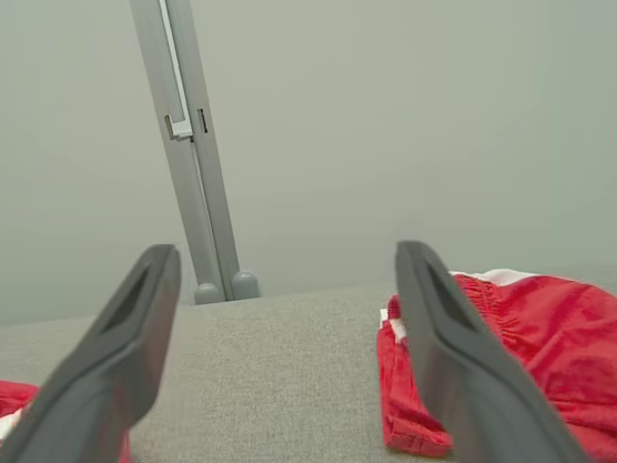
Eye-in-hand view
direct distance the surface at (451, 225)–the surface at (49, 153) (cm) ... 56.8
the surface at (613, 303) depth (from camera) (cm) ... 33.1
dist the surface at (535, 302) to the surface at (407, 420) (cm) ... 11.4
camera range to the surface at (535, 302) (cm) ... 35.0
